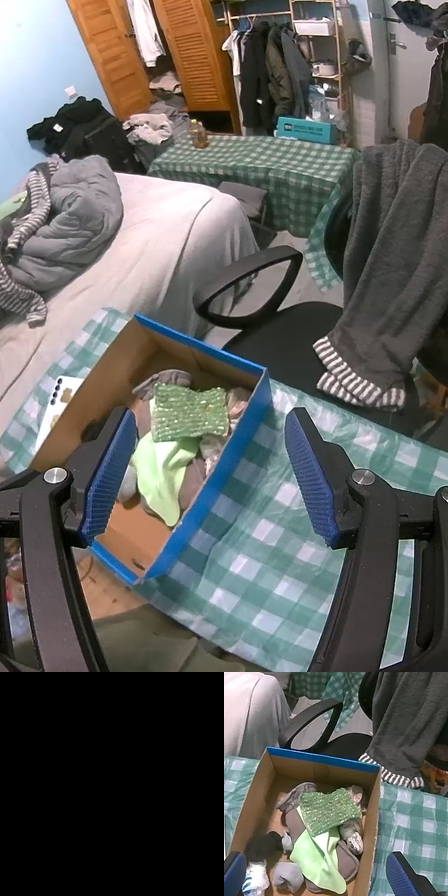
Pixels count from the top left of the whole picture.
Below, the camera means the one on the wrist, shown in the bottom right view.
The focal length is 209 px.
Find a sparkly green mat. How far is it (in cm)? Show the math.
Pixel: (327, 811)
Edge pixels: (302, 818), (350, 798)
Span in the image = √((350 - 302)² + (818 - 798)²) = 52 px
Real span ≈ 10.2 cm
Distance from the camera = focal length × real span / span in the image = 209 × 10.2 / 52 = 41.0 cm
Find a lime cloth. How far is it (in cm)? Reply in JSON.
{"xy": [319, 857], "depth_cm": 36.9}
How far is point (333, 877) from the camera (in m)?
0.352
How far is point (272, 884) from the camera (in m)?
0.392
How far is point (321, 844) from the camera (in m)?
0.358
